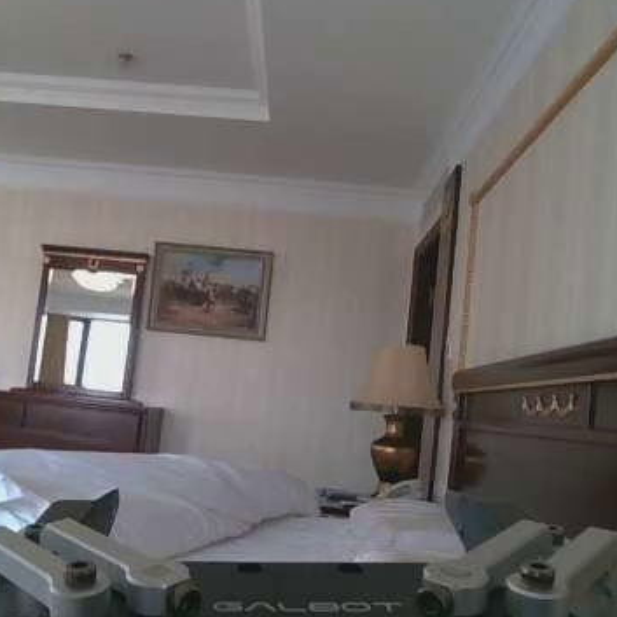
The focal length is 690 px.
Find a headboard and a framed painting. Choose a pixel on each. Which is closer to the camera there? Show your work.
Headboard: at (547, 441), depth ≈ 172.2 cm
Framed painting: at (207, 289), depth ≈ 448.7 cm
Comparison: 172.2 < 448.7
Closer: headboard
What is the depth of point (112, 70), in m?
3.471
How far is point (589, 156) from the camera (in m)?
1.749
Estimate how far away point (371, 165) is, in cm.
407.1
